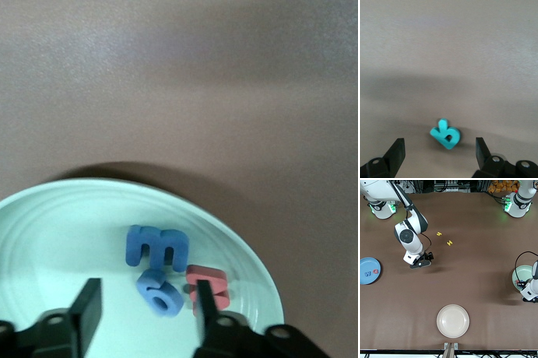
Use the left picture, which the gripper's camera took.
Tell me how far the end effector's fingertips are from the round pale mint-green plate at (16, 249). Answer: The gap is 9.3 centimeters.
